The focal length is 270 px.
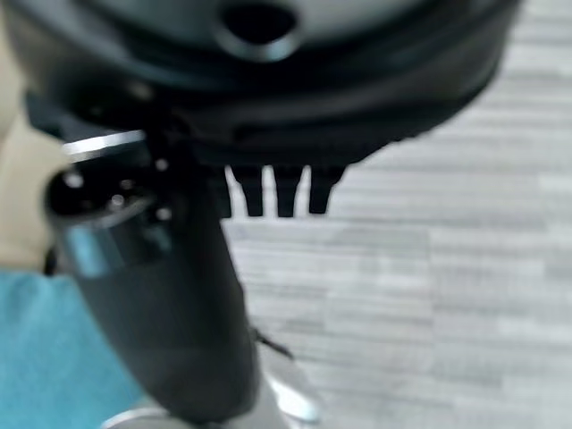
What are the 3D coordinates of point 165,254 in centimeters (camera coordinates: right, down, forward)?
(-2.4, 0.6, 5.5)

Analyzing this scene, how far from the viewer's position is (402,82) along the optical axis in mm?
50

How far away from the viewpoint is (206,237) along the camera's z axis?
63 mm

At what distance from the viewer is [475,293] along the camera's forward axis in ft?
1.892

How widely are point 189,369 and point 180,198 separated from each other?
0.143 feet

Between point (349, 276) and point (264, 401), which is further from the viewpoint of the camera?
point (349, 276)

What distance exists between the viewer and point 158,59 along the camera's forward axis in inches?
1.79

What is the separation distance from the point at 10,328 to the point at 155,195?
509mm

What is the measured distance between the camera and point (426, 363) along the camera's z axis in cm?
55.3

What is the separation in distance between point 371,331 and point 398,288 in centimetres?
11.1

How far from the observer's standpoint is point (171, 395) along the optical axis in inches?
2.81

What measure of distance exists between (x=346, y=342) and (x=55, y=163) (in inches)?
28.37

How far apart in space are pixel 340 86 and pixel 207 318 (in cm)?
5.8

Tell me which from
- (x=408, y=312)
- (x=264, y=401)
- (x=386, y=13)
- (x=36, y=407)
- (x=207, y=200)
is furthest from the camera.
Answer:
(x=408, y=312)

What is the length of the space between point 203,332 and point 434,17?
3.09 inches

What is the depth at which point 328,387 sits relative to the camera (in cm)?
56.6

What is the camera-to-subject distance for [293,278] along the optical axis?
63.5cm

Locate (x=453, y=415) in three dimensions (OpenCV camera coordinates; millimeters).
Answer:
(325, 370, 520)

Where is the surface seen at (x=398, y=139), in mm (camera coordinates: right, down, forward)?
(27, -20, 64)

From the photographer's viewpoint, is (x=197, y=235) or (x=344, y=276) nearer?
(x=197, y=235)

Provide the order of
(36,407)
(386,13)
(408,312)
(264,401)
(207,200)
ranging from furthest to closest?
(408,312), (36,407), (264,401), (207,200), (386,13)

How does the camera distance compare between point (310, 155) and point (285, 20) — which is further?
point (310, 155)

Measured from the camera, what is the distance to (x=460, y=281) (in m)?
0.588
